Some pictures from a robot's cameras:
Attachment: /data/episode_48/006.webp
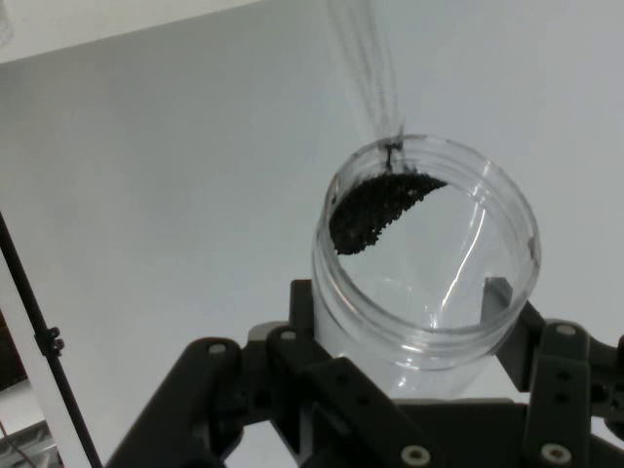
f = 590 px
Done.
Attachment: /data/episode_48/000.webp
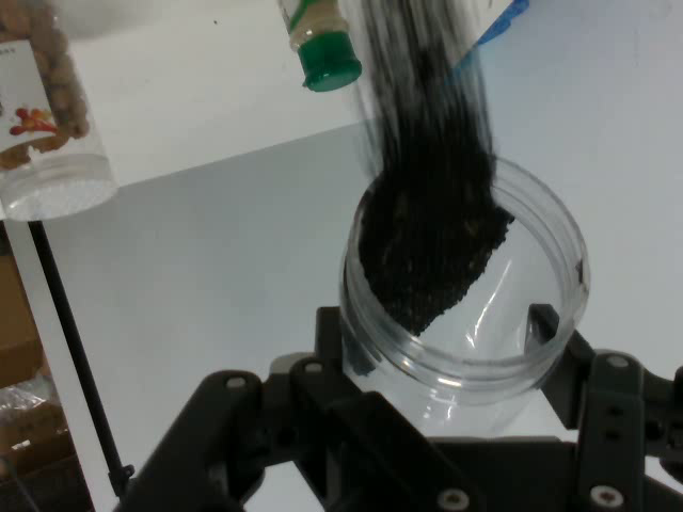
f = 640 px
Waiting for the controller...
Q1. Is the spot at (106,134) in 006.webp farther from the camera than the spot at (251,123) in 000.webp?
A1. Yes

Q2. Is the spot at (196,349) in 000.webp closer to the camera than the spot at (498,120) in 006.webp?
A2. No

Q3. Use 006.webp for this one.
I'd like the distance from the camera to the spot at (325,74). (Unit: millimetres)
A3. 1031

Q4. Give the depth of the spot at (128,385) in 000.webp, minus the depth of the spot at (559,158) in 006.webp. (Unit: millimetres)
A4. 210

